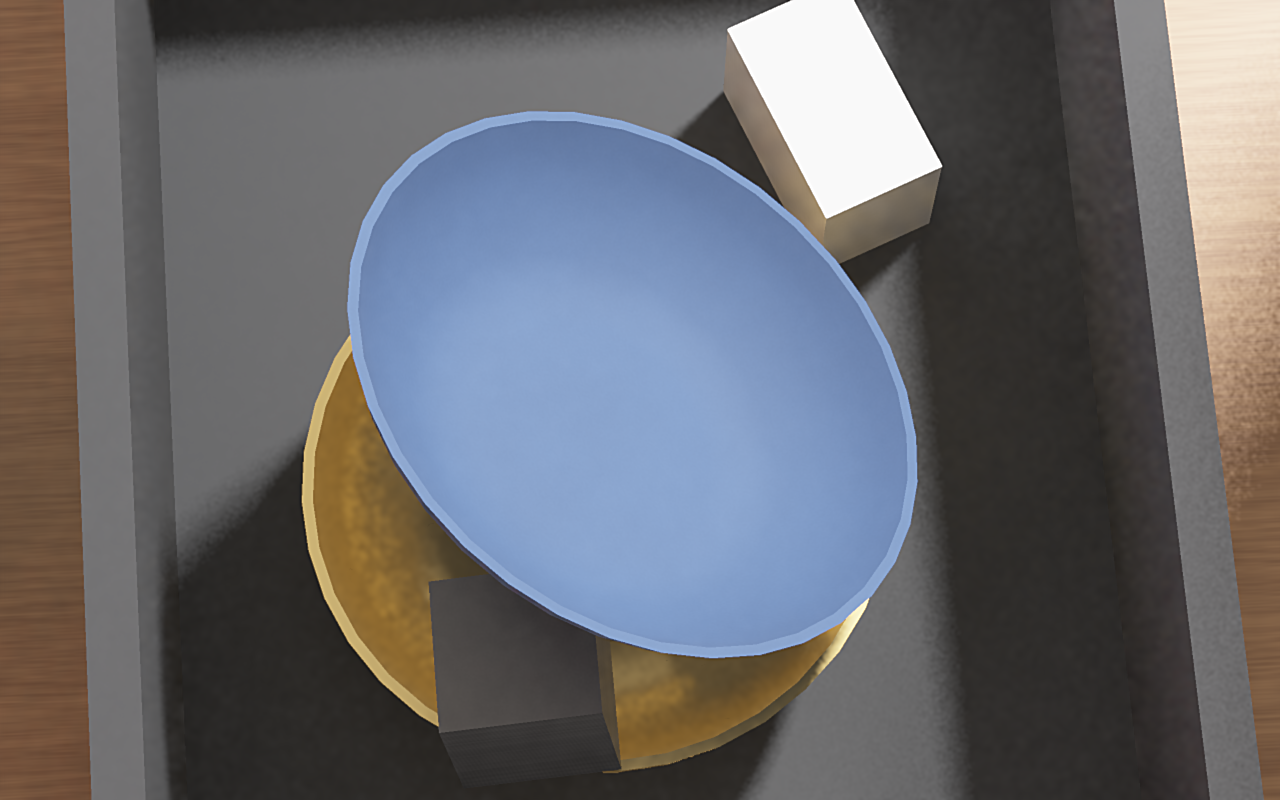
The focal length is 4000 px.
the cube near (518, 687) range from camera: 1.05 m
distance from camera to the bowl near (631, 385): 1.10 m
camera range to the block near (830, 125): 1.16 m
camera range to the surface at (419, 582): 1.15 m
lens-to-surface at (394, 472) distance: 1.16 m
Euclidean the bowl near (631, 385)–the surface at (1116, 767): 0.18 m
